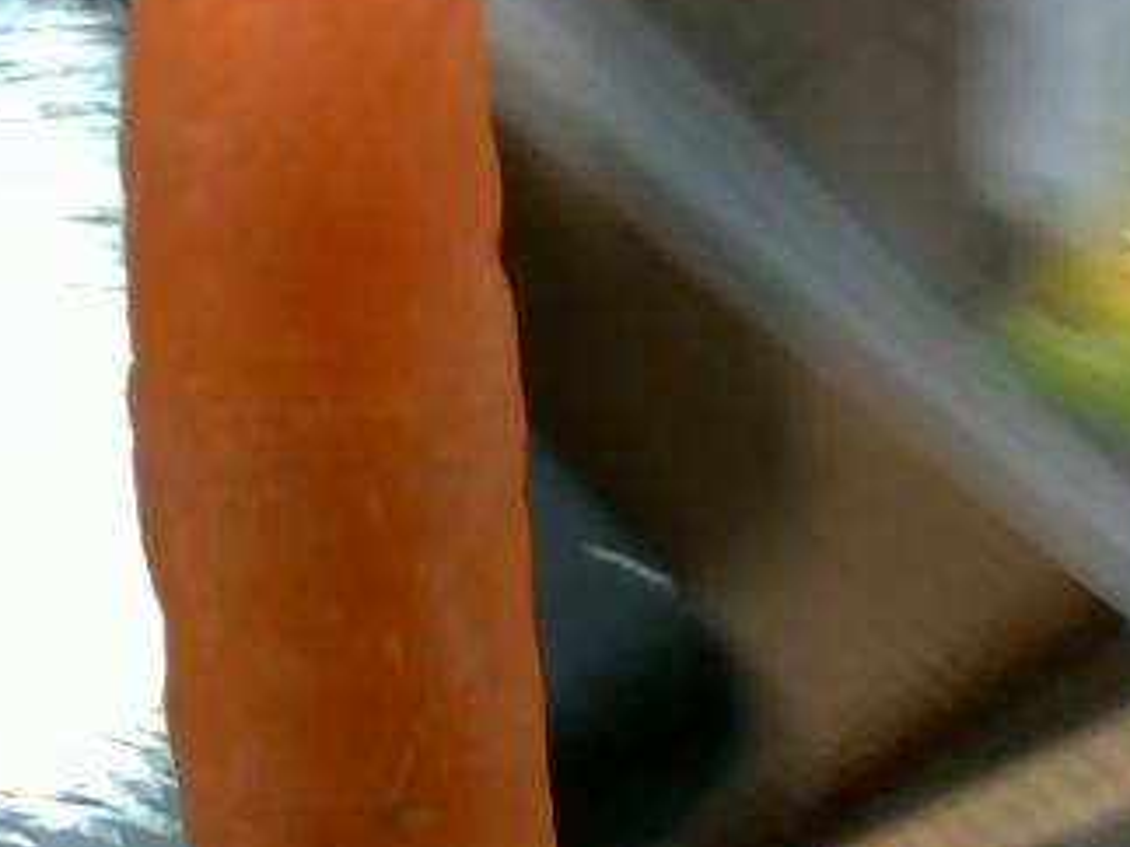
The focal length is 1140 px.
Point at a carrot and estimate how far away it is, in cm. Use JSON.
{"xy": [327, 400], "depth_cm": 7.1}
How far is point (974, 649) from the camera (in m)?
0.22
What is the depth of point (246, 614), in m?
0.07
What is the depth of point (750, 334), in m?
0.20
